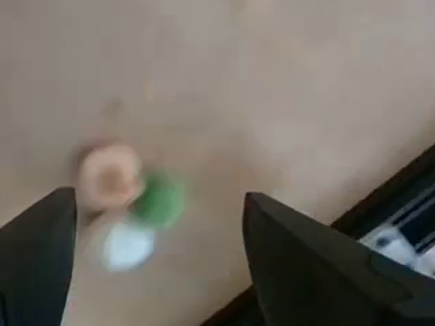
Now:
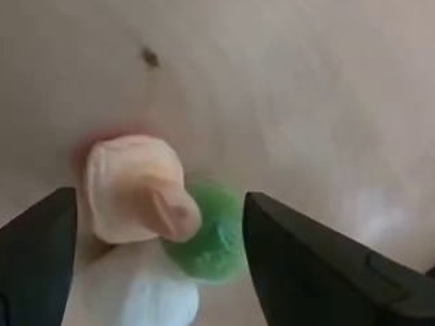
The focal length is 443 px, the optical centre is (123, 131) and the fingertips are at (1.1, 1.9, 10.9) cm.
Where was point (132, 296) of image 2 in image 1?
[112, 238]
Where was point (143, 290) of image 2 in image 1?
[119, 233]
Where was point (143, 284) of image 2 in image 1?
[119, 230]
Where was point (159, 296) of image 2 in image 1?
[129, 237]
